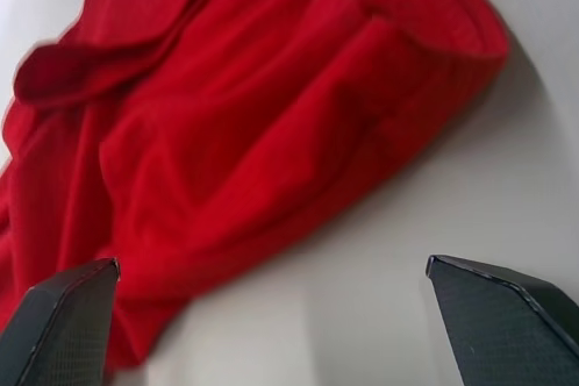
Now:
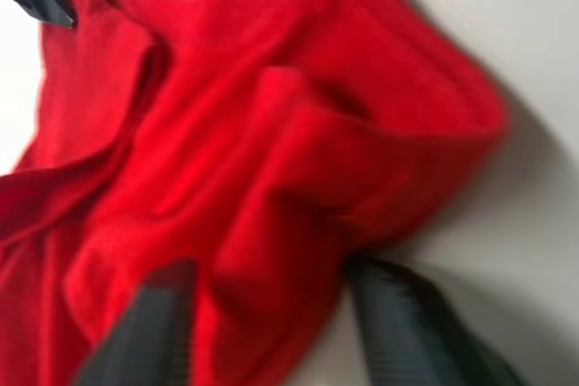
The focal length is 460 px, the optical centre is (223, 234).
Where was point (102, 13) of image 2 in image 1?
out of view
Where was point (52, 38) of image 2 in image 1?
out of view
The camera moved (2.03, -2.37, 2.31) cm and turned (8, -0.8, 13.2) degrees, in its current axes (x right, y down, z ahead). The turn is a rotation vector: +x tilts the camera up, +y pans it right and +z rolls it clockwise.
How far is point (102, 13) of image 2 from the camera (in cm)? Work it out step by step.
In image 1: out of view, so can't triangulate
Estimated depth ≈ 20.5 cm
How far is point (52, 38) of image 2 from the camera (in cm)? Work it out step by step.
In image 1: out of view, so can't triangulate
Estimated depth ≈ 24.6 cm
